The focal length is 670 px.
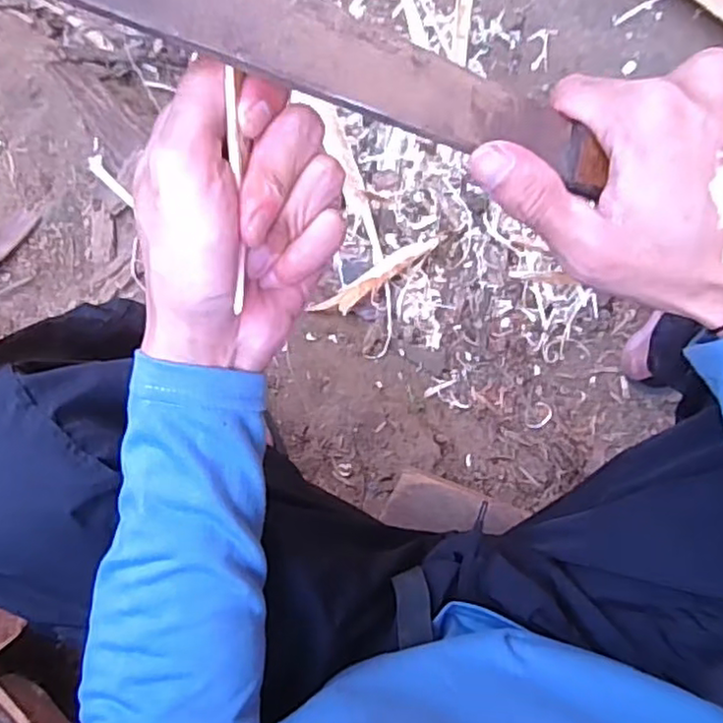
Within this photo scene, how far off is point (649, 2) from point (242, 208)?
674 millimetres

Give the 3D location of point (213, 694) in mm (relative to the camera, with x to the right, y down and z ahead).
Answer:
(-73, 165, 303)

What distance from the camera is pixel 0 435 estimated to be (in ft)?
0.988

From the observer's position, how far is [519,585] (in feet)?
1.484

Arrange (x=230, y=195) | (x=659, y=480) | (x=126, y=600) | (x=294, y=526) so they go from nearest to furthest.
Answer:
1. (x=230, y=195)
2. (x=126, y=600)
3. (x=294, y=526)
4. (x=659, y=480)

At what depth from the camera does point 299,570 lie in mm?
385

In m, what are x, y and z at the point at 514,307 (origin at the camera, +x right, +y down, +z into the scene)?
(0.186, -0.058, 0.848)

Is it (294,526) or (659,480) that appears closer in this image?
(294,526)

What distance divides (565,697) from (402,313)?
555mm

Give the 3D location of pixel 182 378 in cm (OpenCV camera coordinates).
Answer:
(-7.7, 0.9, 28.2)

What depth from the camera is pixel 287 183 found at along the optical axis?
277 millimetres

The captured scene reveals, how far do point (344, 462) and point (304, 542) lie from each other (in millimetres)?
375

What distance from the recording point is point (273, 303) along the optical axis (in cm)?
29.5

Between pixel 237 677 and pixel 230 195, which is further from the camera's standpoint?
pixel 237 677

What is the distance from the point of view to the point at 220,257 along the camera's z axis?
0.259 metres

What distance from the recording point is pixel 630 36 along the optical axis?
2.536ft

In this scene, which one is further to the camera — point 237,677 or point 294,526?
point 294,526

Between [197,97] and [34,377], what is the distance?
0.153 m

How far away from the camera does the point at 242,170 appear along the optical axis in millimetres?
270

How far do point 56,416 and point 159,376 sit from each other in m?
0.070

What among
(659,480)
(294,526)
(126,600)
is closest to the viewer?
(126,600)

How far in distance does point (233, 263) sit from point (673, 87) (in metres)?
0.175

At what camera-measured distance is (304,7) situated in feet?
0.881
